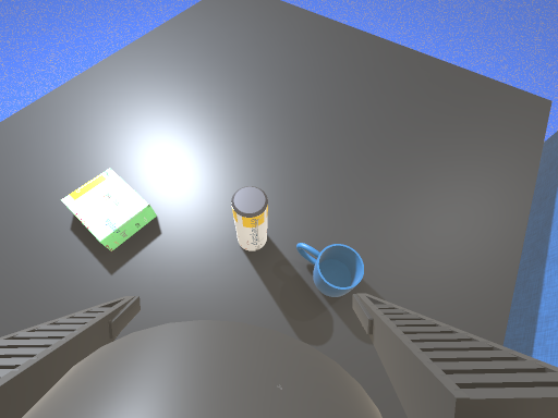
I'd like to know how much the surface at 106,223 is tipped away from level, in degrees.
0
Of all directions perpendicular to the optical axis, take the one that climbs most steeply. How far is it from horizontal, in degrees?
30
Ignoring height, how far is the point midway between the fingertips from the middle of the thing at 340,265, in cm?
17.6
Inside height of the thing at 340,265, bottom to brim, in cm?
5.6
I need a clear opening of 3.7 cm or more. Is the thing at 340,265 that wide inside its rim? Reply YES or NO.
YES
